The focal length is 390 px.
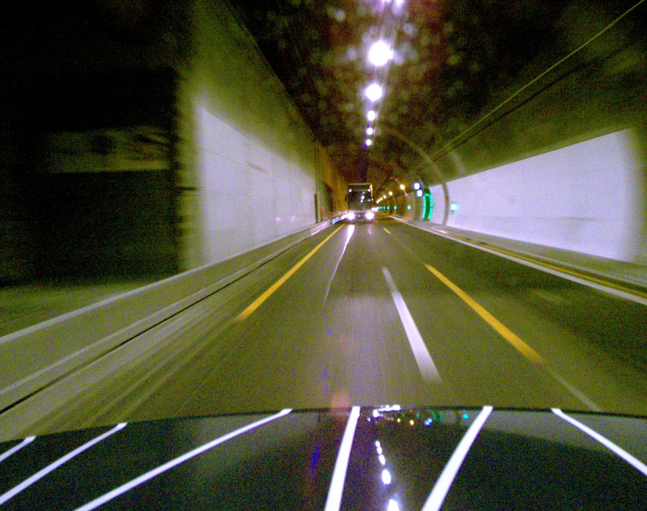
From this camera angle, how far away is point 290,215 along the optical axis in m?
20.6

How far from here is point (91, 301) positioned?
27.8 feet

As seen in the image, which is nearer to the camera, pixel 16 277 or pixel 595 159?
pixel 595 159

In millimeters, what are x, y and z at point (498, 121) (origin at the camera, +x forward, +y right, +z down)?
(13072, 6297, -4786)

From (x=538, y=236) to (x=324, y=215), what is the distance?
25.9 meters

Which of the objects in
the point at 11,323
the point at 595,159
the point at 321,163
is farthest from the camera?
the point at 321,163

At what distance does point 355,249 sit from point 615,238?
903 cm

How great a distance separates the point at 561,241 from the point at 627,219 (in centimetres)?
277

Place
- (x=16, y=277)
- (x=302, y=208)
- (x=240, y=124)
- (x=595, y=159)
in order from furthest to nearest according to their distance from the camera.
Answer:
1. (x=302, y=208)
2. (x=240, y=124)
3. (x=16, y=277)
4. (x=595, y=159)

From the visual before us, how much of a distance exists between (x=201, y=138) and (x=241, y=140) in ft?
10.4

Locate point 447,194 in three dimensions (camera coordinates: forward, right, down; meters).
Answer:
(26.67, 8.81, -4.34)

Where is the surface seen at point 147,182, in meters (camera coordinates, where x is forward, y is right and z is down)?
(11.27, -4.91, -2.09)

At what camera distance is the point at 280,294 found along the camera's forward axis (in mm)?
7911

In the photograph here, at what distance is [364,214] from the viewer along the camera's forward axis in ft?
130

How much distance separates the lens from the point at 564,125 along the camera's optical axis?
9798 millimetres

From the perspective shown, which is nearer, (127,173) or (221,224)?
(127,173)

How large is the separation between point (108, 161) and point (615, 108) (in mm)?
11821

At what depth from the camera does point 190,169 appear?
9.14 metres

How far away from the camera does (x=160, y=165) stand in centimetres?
945

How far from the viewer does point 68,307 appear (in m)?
7.94

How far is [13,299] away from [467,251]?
12.5m

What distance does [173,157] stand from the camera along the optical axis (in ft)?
31.0

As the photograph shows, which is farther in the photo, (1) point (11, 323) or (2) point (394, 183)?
(2) point (394, 183)
